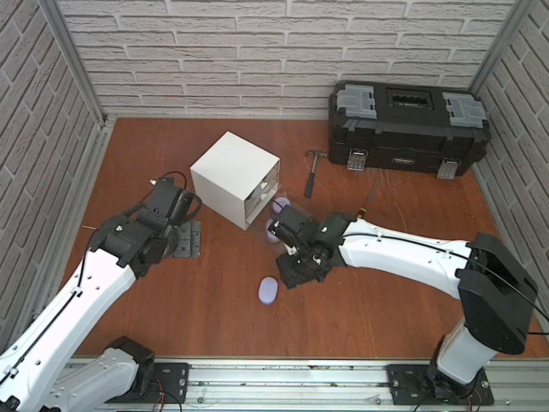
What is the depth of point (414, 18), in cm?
99.8
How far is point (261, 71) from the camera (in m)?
1.123
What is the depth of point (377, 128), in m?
0.977
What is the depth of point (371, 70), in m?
1.121
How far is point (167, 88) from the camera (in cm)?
117.5
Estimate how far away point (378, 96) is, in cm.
104.2
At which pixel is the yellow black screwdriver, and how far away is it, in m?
(375, 181), 1.068 m
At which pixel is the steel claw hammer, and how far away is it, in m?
(316, 154), 1.120 m
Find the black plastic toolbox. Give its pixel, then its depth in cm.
(375, 124), 98.0 cm
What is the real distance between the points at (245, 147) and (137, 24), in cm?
44.5
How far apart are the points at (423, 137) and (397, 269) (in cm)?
55.9
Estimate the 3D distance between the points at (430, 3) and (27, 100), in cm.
102.0
